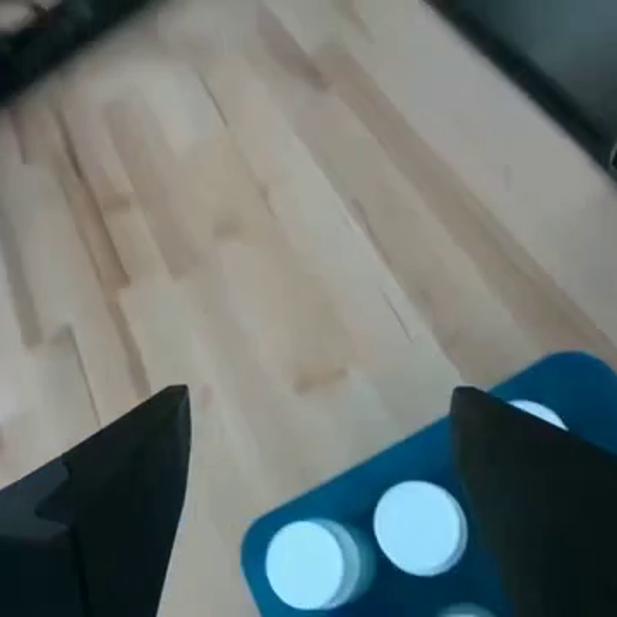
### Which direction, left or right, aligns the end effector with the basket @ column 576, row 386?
right

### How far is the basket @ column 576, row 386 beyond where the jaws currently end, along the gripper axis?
5.2 in

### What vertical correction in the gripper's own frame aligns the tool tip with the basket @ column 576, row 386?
2.5 in down

